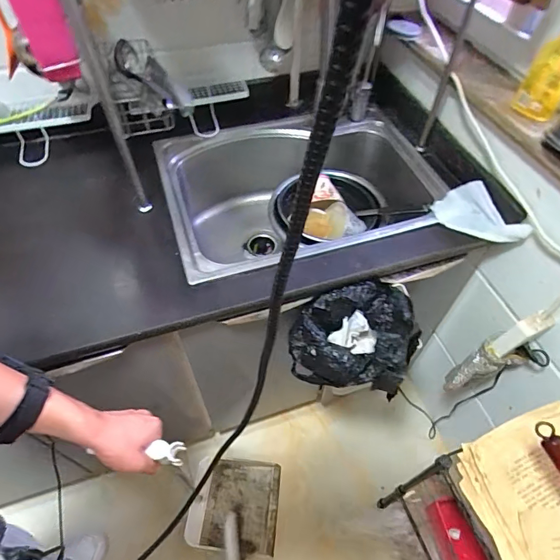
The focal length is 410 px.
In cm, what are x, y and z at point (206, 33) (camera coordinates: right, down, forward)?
(-18.1, -60.2, 99.2)

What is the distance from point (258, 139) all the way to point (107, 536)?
1171 millimetres

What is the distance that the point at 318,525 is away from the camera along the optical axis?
114.0 centimetres

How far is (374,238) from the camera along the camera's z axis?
31.99 inches

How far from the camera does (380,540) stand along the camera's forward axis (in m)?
1.018

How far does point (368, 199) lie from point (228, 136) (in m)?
0.398

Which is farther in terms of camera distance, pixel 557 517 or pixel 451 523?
pixel 451 523

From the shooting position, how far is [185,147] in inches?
39.96

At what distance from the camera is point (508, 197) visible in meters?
0.806

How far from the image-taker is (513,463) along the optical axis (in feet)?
2.457

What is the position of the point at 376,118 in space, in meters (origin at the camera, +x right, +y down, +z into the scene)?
(0.255, -0.426, 1.068)

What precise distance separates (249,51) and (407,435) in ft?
4.001

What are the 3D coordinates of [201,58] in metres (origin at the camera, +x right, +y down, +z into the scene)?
(-0.190, -0.537, 0.986)

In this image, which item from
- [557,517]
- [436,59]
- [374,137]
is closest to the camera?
[557,517]

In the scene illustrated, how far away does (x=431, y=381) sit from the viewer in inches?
50.28

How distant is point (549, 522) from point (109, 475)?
1.135 m

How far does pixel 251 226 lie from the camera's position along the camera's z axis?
1.113 m

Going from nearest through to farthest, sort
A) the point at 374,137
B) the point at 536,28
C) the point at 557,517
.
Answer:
the point at 557,517 → the point at 536,28 → the point at 374,137

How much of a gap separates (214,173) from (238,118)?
0.182 metres

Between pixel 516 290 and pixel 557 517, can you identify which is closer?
pixel 557 517

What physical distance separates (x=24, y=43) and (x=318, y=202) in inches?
25.68

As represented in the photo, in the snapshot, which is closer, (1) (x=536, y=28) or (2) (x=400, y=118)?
(1) (x=536, y=28)

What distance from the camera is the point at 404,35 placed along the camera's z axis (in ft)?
3.268
